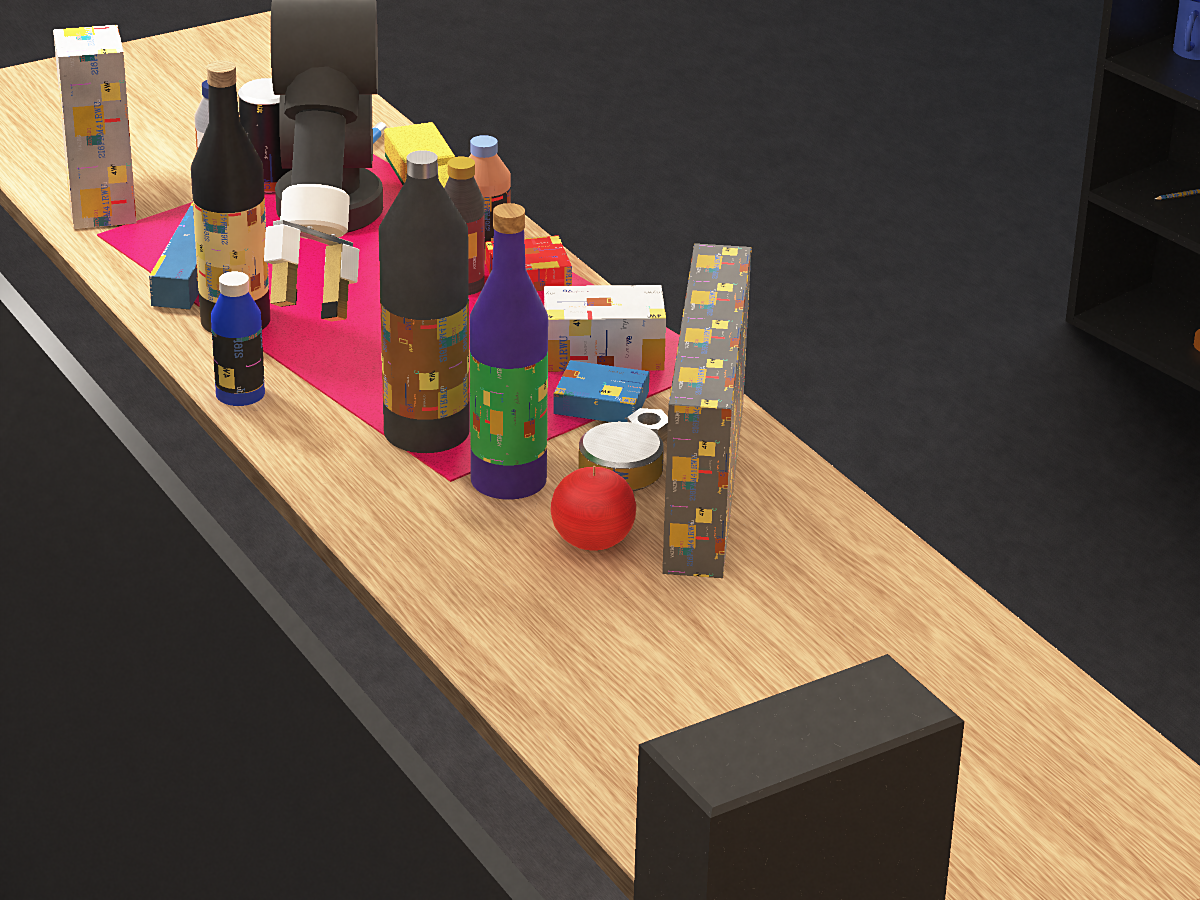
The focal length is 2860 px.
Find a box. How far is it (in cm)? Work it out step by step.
Pixel: (95, 126)
Edge pixels: (87, 27), (105, 225)
Size in the image = sqrt((105 - 87)^2 + (225 - 27)^2) = 199 px
Real size ≈ 22.8 cm
Distance from the camera = focal length * real size / size in the image = 2860 * 22.8 / 199 = 327.7 cm
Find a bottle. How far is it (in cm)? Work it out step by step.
Pixel: (508, 370)
Edge pixels: (470, 351), (547, 351)
Size in the image = 547 - 470 = 77 px
Real size ≈ 7.4 cm
Distance from the camera = focal length * real size / size in the image = 2860 * 7.4 / 77 = 274.9 cm
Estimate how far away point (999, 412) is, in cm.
447.7
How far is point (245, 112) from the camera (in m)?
3.318
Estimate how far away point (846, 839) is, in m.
1.877
